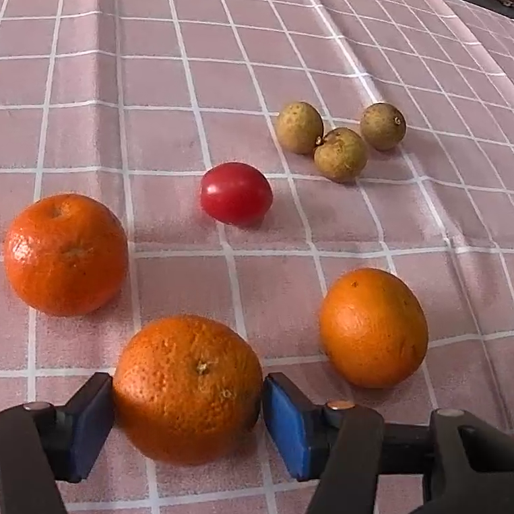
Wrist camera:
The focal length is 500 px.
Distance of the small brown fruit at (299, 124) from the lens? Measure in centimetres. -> 23.3 cm
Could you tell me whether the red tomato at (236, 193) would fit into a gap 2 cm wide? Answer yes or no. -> No
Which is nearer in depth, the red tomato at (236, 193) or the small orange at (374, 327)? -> The small orange
